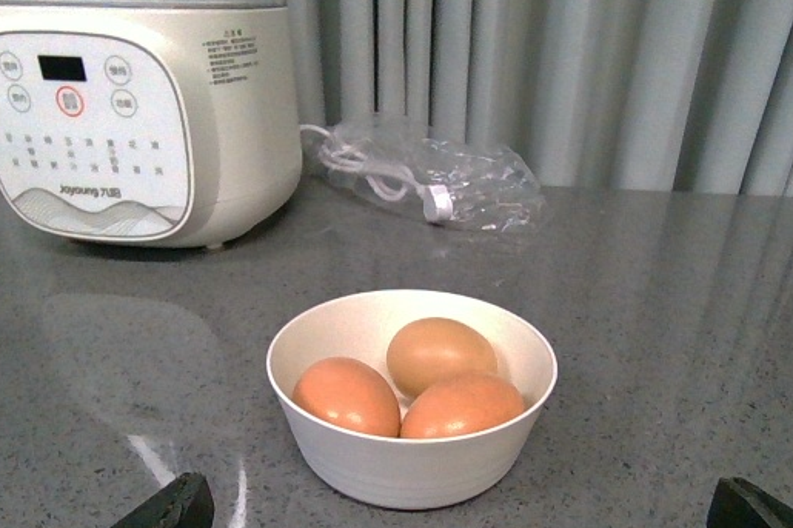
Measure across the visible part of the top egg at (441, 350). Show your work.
True size ≈ 4.6 cm
Endpoints: (387, 367), (484, 338)
Size in pixels = √((484 - 387)² + (367 - 338)²) = 101 px
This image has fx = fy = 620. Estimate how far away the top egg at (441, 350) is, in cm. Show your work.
Depth = focal length · true size / size in pixels = 620 · 4.6 / 101 = 28.2 cm
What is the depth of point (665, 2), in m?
0.574
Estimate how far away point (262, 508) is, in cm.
24.1
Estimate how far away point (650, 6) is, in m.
0.583
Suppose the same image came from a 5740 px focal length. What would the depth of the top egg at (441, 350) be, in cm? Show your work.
Depth = focal length · true size / size in pixels = 5740 · 4.6 / 101 = 261.4 cm
